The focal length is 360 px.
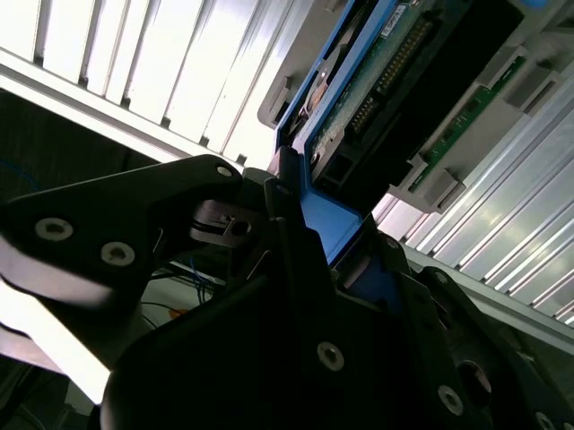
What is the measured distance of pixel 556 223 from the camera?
37.4cm

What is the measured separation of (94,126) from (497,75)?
0.358 meters

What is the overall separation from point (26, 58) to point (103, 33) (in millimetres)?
78

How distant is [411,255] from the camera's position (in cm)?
40.4

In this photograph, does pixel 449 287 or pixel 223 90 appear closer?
pixel 449 287

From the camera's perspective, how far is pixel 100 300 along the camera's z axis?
0.214ft

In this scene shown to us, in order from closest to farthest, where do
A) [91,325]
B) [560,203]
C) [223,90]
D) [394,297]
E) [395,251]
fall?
1. [91,325]
2. [394,297]
3. [395,251]
4. [223,90]
5. [560,203]

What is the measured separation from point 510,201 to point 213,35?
1.085ft

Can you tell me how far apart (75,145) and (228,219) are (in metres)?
1.334

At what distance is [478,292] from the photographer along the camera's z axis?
1.406 feet

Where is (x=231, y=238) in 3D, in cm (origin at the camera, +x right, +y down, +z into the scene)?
(-1.7, 0.8, 11.3)

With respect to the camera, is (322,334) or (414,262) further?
(414,262)

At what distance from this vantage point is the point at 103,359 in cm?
6.3

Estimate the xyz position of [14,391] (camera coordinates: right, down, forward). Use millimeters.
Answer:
(-1471, 969, 1907)

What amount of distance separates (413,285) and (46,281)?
0.088 m

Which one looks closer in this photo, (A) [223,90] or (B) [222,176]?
(B) [222,176]

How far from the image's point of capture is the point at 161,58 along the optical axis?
0.307 metres

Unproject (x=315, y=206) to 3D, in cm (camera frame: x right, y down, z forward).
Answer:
(1.1, -0.3, 13.2)

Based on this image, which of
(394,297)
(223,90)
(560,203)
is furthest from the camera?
(560,203)

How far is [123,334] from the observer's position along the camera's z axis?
0.223 feet

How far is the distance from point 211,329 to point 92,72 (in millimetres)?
330

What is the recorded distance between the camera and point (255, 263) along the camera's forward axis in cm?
9.6

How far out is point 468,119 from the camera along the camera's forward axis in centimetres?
29.7
